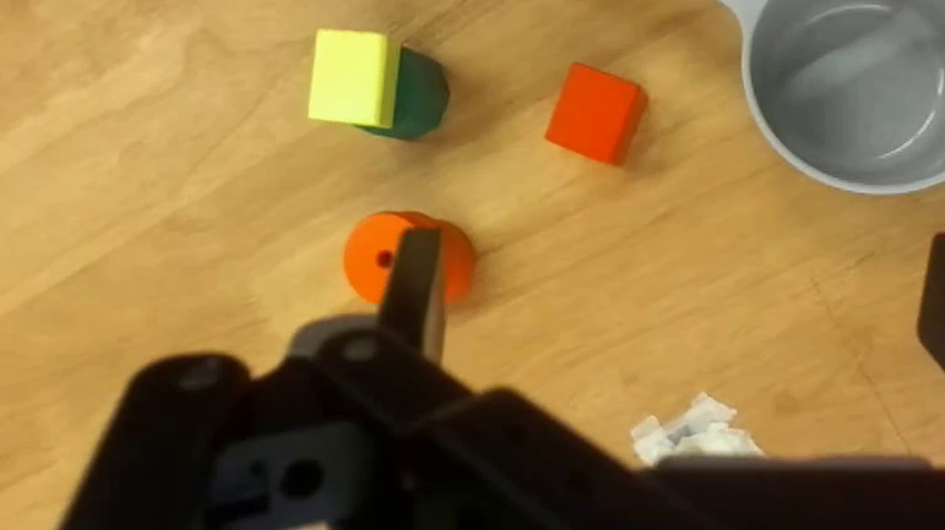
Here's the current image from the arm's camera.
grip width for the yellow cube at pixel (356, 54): 3 cm
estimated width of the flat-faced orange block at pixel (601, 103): 3 cm
